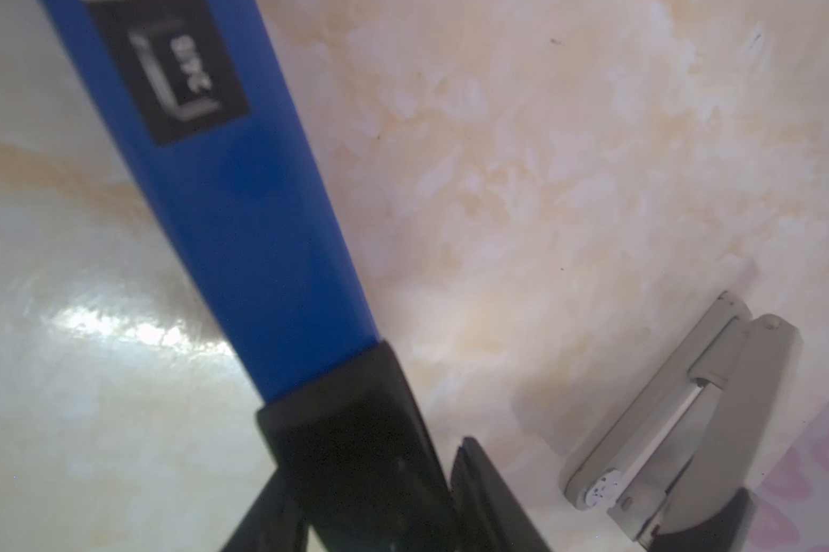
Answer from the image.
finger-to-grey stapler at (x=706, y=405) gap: 21.5cm
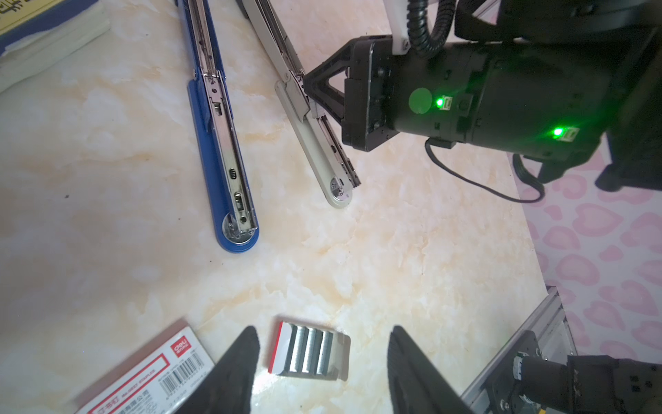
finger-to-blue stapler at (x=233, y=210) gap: 12.8cm
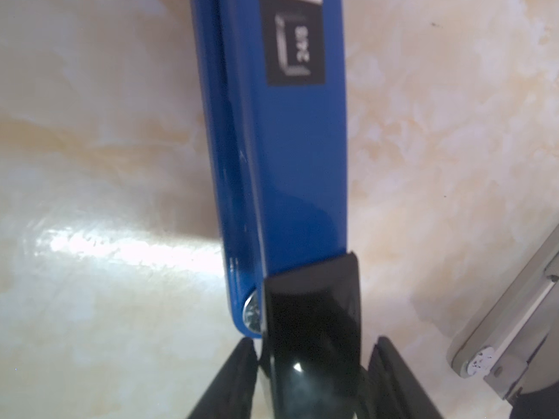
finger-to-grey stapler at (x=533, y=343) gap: 20.8cm
